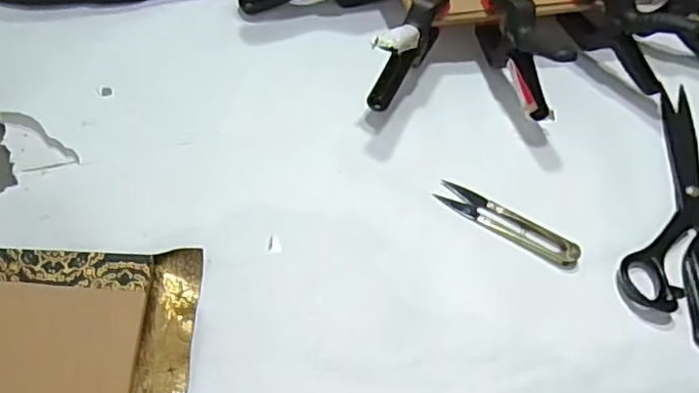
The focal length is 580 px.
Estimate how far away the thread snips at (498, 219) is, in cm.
41.3
